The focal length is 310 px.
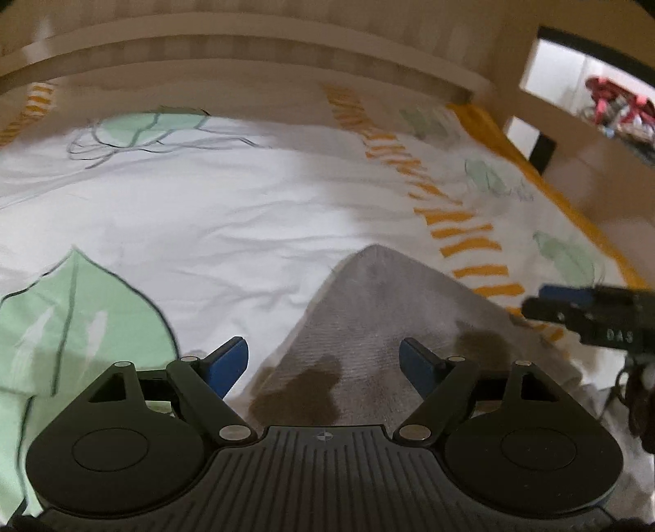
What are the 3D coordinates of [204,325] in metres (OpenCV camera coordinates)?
(-0.085, 0.036, 0.201)

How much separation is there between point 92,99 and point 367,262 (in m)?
0.73

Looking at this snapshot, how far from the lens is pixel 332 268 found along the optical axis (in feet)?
0.87

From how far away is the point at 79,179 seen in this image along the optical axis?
0.909ft

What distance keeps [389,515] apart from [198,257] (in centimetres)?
24.6

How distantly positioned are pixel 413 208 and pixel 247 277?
22.8cm

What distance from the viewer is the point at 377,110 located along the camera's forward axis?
0.66m

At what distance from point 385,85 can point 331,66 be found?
0.17 meters

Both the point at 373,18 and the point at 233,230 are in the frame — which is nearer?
the point at 233,230

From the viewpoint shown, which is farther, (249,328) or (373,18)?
(373,18)

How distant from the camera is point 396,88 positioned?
0.76m

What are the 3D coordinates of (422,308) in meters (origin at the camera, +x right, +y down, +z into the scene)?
(0.078, 0.027, 0.232)

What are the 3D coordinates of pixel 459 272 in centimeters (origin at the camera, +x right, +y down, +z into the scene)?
(14.3, -0.3, 30.0)

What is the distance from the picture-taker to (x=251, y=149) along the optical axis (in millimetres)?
369

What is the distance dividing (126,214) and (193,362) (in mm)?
246

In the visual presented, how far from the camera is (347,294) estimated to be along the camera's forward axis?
0.23 meters

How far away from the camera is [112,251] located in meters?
0.23

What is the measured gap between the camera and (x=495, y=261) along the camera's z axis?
0.32 m

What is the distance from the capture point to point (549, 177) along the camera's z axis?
0.68 meters

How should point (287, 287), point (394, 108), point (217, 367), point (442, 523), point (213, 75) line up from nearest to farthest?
point (442, 523) < point (217, 367) < point (287, 287) < point (213, 75) < point (394, 108)

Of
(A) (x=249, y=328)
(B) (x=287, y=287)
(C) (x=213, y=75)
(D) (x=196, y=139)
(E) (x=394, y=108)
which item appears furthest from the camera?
(E) (x=394, y=108)

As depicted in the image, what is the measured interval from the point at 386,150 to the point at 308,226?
0.960 feet

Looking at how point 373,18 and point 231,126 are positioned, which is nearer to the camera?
point 231,126
